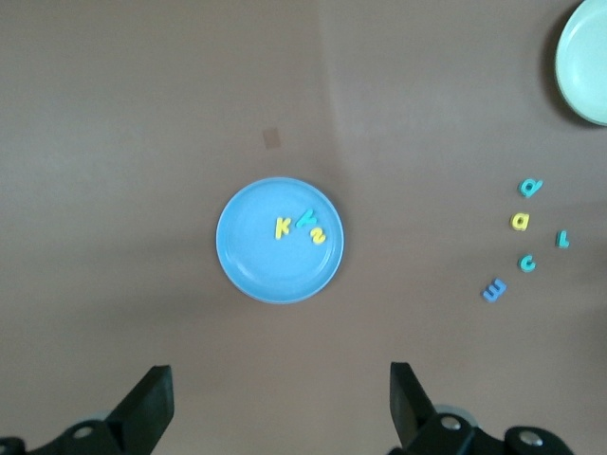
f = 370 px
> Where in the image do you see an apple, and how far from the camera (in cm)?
not found
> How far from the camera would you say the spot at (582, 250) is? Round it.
60cm
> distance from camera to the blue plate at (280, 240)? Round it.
59cm
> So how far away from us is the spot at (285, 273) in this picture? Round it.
60cm
